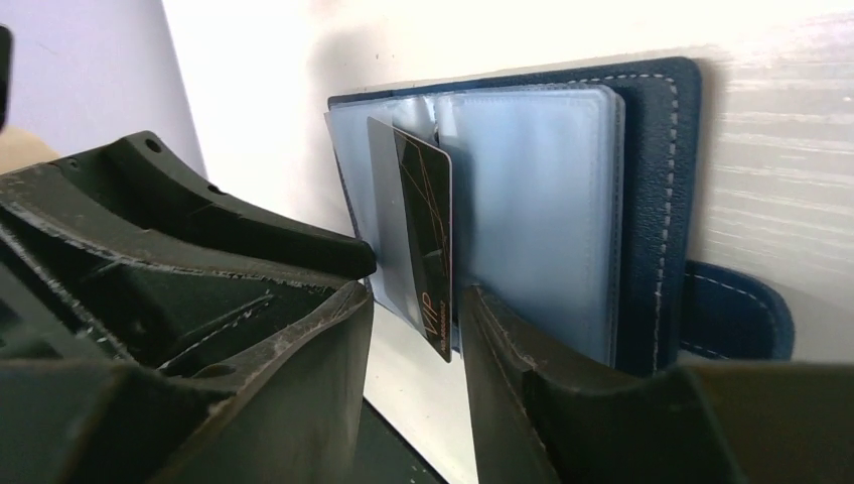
Prompt: how much further forward from the jaw tips to the dark vip card at (422,160)
(A) 0.056 m
(B) 0.030 m
(C) 0.103 m
(D) 0.191 m
Response: (B) 0.030 m

Prompt: How distant is the dark navy-blue bifold card holder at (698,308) from the gripper fingertips?
(A) 0.014 m
(B) 0.046 m
(C) 0.083 m
(D) 0.026 m
Response: (C) 0.083 m

Prompt: Lateral offset, tool tip to the dark vip card at (422,160) in m?
Response: right: 0.002 m

